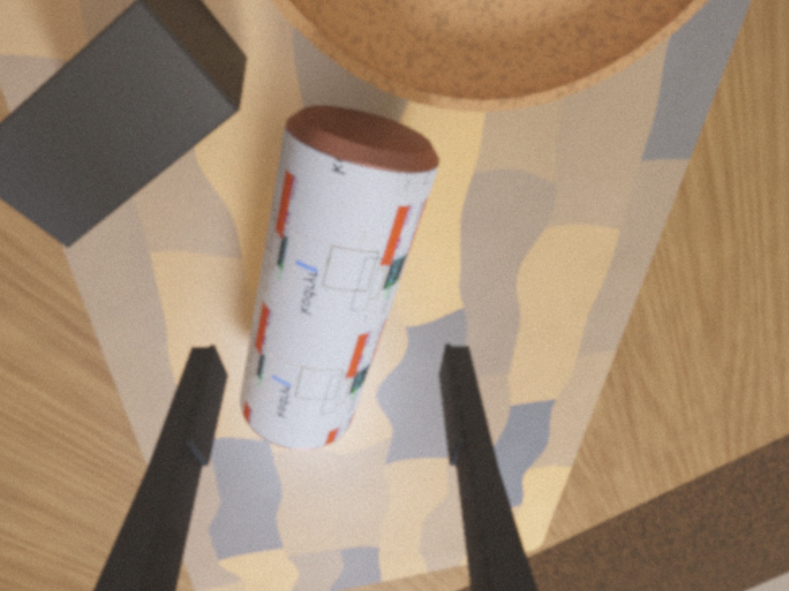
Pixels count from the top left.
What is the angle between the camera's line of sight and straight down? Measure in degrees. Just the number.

39

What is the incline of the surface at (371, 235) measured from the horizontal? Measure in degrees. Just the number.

7

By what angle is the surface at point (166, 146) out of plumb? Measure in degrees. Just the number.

90

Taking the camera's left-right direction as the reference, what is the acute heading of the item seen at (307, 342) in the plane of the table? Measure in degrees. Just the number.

74

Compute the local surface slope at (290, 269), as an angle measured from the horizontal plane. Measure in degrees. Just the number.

45

